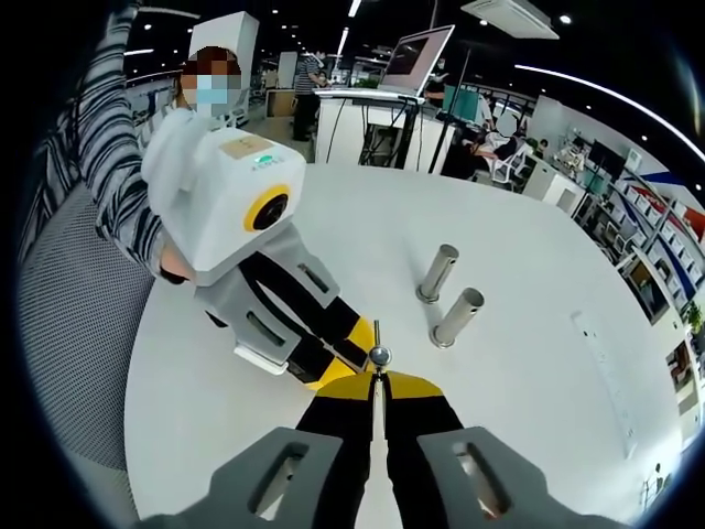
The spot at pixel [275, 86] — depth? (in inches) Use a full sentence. Along the camera's viewing axis, the spot at pixel [275, 86] is 128.5 inches out.
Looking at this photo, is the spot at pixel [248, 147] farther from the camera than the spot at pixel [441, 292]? No
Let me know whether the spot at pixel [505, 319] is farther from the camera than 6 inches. Yes
